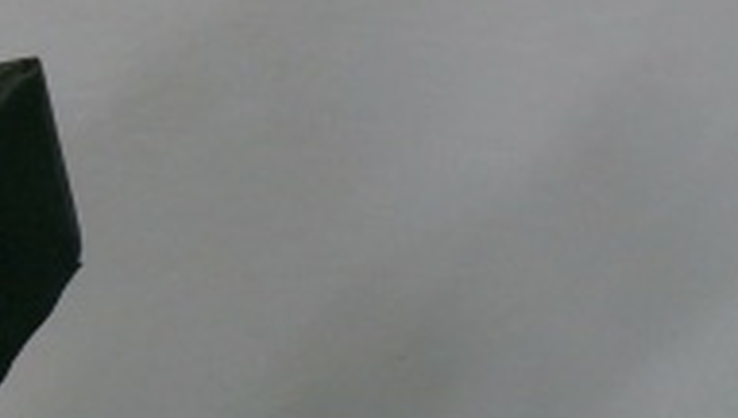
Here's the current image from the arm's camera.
Q1. Guess how far the surface at [83, 296] is from the lens. Report lengths in mm. A rough figure will do.
A1. 168 mm

Q2. Guess how far the surface at [121, 210] is from the lens. Report lengths in mm. A rough figure will do.
A2. 174 mm

Q3. Guess how far the surface at [249, 257] is from the lens. Report lengths in mm. A rough figure will do.
A3. 168 mm

Q4. Guess how far the surface at [465, 268] is from the lens. Report lengths in mm. A rough figure will do.
A4. 164 mm

Q5. Guess how far the surface at [415, 129] is from the lens. Report lengths in mm. A rough figure will do.
A5. 176 mm

Q6. Guess how far the surface at [554, 338] is from the lens. Report lengths in mm. A rough figure will do.
A6. 157 mm

Q7. How far would I have to move to get from the surface at [415, 129] to the surface at [554, 338] in a straight line? Report lengths in mm. A rough figure will do.
A7. 52 mm

Q8. Can you tell if the surface at [268, 56] is more than 300 mm away from the camera? Write 1 for yes and 0 for no.
A8. 0

